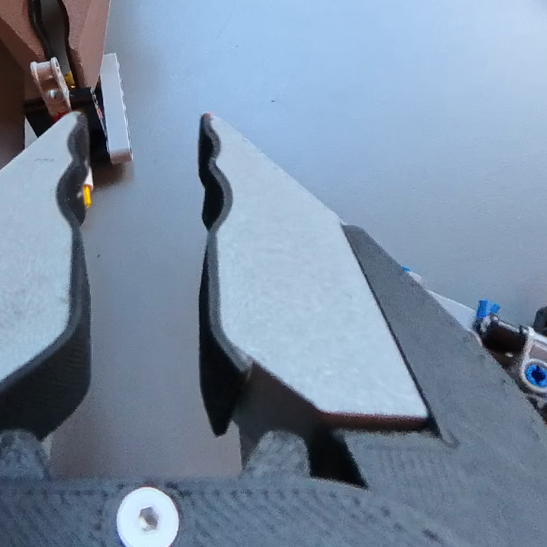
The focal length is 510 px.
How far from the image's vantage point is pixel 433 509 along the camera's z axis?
0.07 m

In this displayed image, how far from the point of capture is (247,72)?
202 millimetres

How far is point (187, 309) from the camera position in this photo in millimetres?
173

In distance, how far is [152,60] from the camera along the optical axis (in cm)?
20.1

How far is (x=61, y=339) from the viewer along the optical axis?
0.229 ft

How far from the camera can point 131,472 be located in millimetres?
158

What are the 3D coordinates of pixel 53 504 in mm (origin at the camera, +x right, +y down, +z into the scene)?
(-23, 23, 53)

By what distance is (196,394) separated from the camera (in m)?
0.17

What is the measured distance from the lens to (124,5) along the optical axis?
0.21 m

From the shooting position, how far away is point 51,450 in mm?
156
